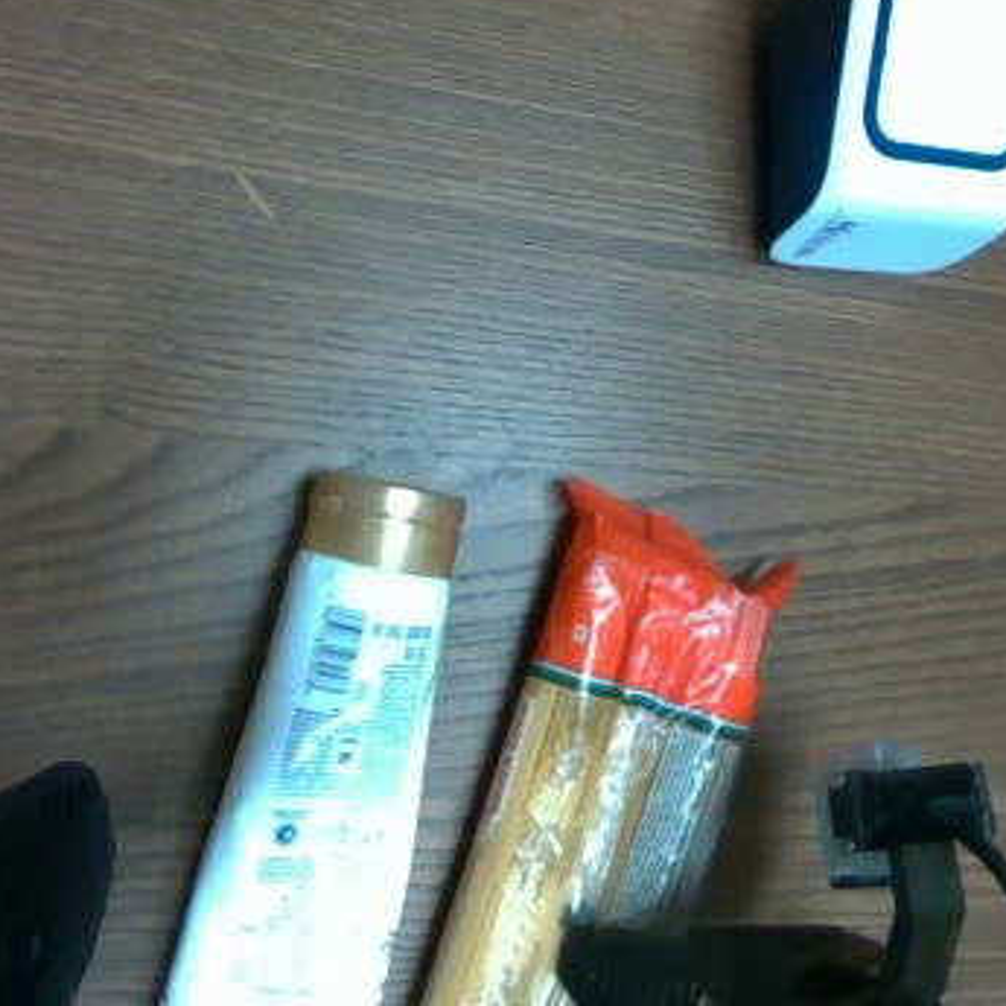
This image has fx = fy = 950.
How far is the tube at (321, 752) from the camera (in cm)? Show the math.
Actual size ≈ 5.5 cm
Edge pixels: (244, 735), (420, 775)
Size in pixels = sqrt((420 - 244)^2 + (775 - 735)^2) = 180 px
Depth = focal length * actual size / size in pixels = 950 * 5.5 / 180 = 29.0 cm
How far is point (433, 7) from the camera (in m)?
0.345
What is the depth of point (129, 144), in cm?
30.8
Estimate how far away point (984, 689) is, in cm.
41.2
